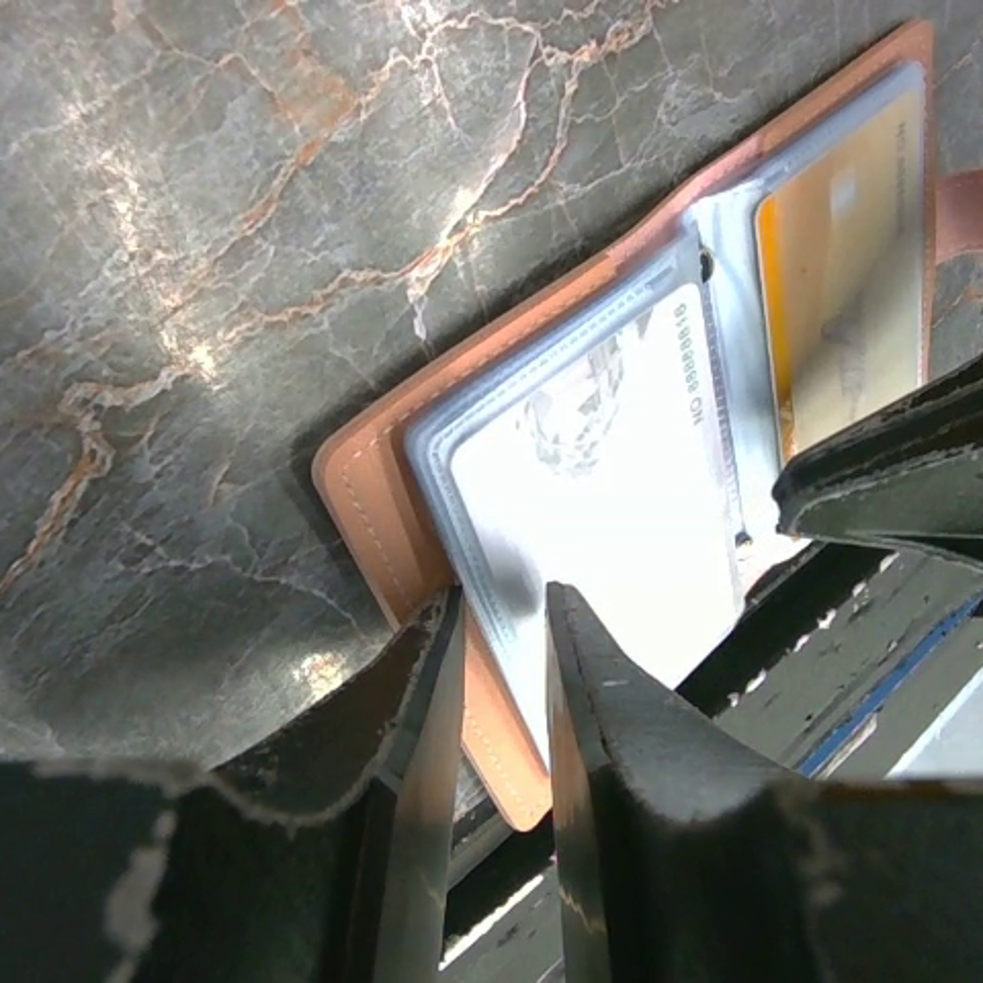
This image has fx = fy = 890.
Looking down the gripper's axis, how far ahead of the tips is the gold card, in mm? 74 mm
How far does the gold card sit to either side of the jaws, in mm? right: 69 mm
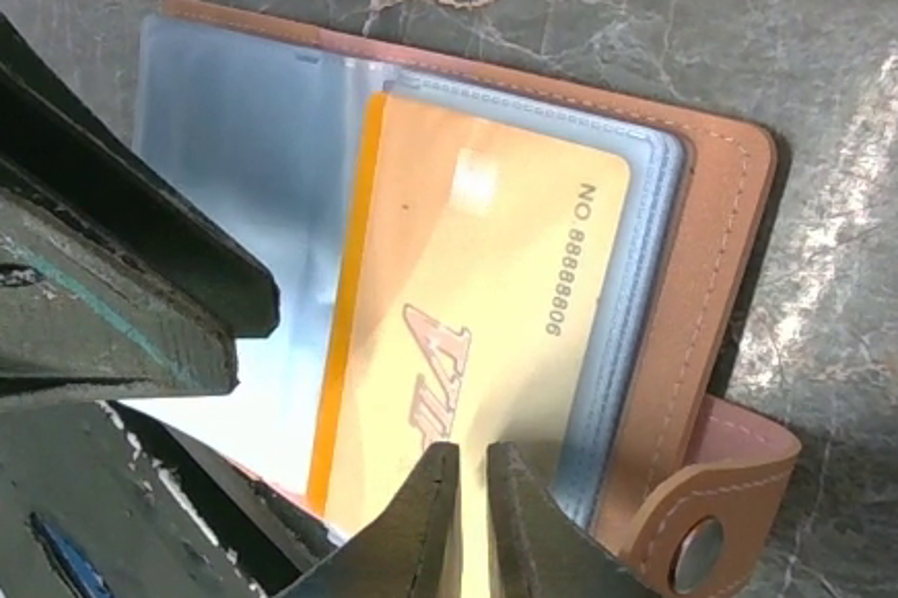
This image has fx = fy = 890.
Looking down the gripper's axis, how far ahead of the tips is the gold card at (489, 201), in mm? 34 mm
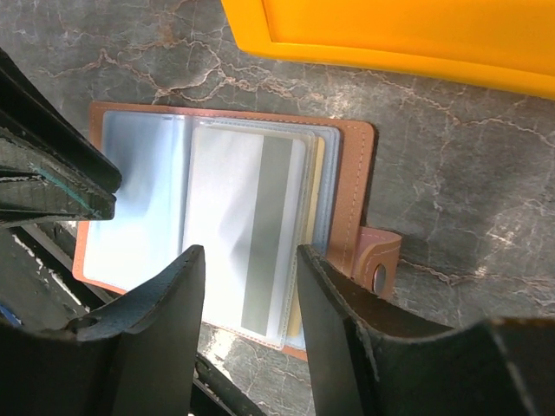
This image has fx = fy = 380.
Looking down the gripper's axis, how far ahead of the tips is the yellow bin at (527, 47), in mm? 5 mm
